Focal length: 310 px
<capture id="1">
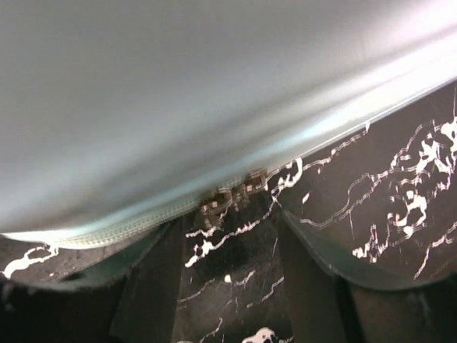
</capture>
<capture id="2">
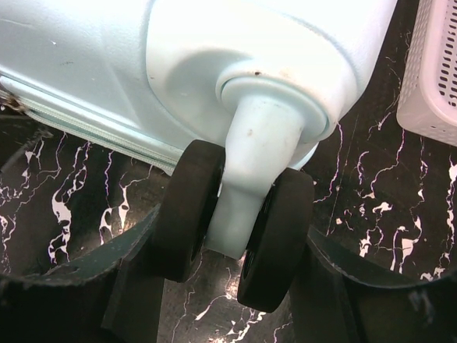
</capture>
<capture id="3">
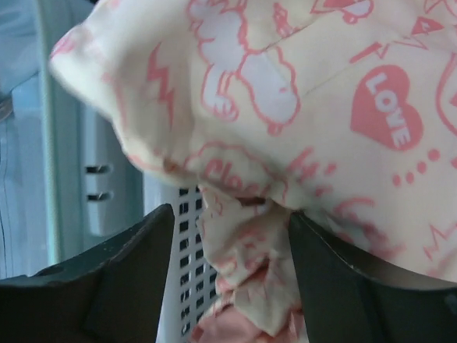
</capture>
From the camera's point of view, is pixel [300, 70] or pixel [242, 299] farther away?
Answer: pixel [242, 299]
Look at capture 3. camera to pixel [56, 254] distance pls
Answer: 16.7 cm
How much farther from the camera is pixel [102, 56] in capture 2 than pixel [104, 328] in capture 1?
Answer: 7.3 cm
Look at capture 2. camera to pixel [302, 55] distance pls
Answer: 10.6 cm
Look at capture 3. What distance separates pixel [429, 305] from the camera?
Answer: 4.5 cm
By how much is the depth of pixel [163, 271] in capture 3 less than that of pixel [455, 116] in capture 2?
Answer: 11.4 cm
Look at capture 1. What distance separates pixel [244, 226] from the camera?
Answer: 25.3 cm
